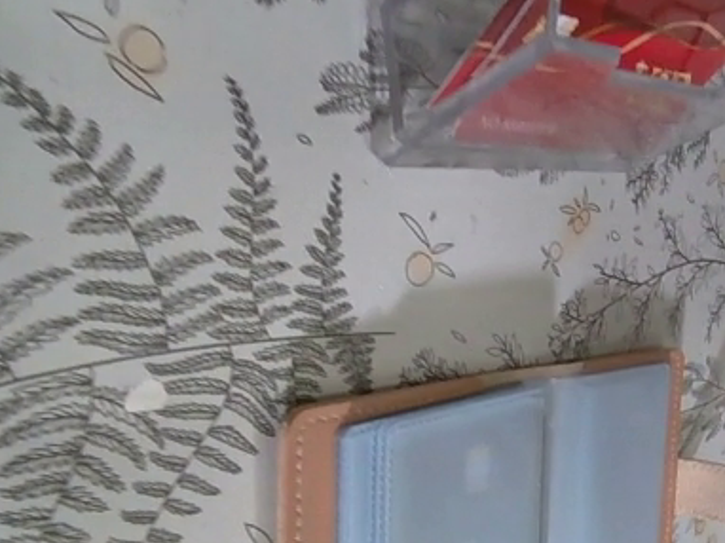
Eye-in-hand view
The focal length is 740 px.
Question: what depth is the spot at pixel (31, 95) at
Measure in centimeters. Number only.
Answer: 12.0

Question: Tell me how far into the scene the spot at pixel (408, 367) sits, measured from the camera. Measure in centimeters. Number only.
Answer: 17.1

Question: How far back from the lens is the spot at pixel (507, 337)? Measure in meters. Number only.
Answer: 0.192

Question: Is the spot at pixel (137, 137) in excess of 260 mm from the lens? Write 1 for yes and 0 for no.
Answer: 0

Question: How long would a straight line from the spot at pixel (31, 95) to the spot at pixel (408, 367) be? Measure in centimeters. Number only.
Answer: 9.3

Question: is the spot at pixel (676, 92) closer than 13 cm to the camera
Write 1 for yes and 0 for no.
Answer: 0

